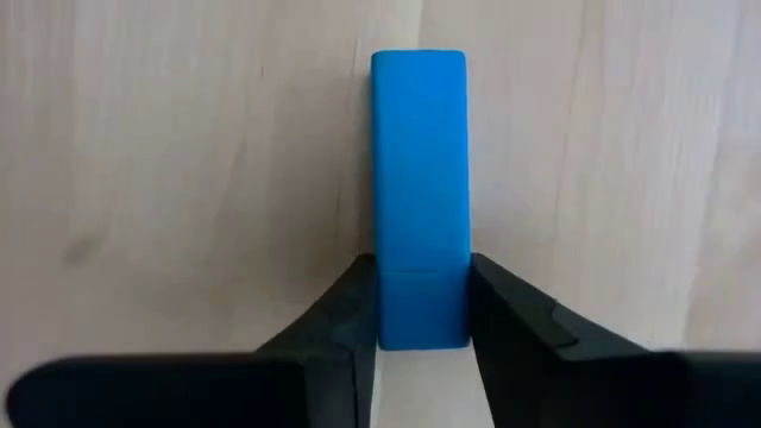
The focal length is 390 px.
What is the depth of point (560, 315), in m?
0.069
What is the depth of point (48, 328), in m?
0.110
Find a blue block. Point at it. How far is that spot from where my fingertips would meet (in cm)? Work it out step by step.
Where the fingertips would meet: at (416, 280), depth ~ 10.9 cm
Blue block: at (421, 209), depth ~ 9.2 cm
Forward = object depth - fingertip depth = 9.2 - 10.9 = -1.7 cm
Right of the fingertips ~ 0.0 cm
Down from the fingertips ~ -2.0 cm
Straight-line distance = sqrt(forward**2 + right**2 + down**2) = sqrt((-1.7)**2 + 0.0**2 + (-2.0)**2) = 2.6 cm
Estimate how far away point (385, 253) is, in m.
0.092
